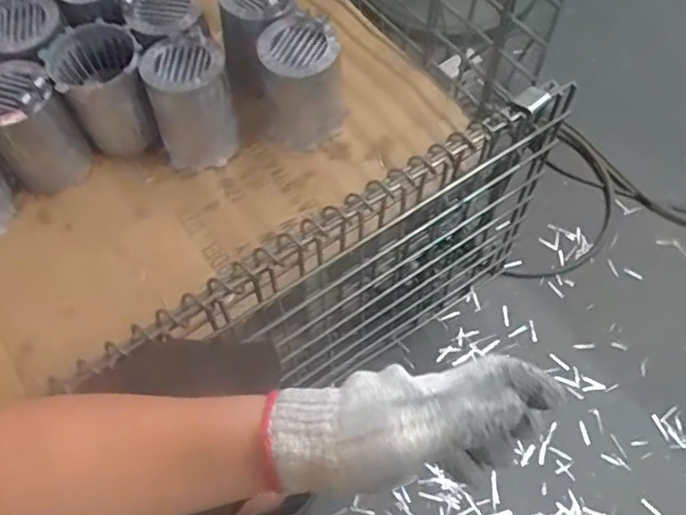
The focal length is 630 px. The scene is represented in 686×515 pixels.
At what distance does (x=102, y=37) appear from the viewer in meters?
0.65

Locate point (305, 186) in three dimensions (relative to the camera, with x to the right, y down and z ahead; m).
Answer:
(-0.042, -0.079, 0.713)

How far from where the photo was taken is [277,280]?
0.60m

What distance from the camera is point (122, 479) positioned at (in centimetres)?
38.5

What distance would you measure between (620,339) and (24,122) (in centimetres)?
92.3

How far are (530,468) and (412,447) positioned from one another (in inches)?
28.14

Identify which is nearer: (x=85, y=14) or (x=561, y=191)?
(x=85, y=14)

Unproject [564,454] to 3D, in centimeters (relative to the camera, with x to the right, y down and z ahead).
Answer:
(33.9, 30.1, 97.0)

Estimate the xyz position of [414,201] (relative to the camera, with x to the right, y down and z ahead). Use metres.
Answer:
(0.073, -0.057, 0.647)

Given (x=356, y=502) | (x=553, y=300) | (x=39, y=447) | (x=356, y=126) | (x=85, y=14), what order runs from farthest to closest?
(x=553, y=300), (x=356, y=502), (x=356, y=126), (x=85, y=14), (x=39, y=447)

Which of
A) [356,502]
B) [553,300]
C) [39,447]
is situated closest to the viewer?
[39,447]

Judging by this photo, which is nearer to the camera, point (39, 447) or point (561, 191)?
point (39, 447)

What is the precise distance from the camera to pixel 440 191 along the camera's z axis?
64.7 centimetres

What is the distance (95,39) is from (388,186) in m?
0.34

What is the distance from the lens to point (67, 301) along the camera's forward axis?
0.66 metres

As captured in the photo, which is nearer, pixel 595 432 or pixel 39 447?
pixel 39 447

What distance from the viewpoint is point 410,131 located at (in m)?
0.79

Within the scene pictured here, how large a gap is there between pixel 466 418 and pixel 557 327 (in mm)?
803

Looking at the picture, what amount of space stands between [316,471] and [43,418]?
6.77 inches

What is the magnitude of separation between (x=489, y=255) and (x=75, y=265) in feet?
1.75

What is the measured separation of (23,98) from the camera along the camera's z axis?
58.4 centimetres

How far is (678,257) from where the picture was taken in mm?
1124

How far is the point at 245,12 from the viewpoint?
0.72 m
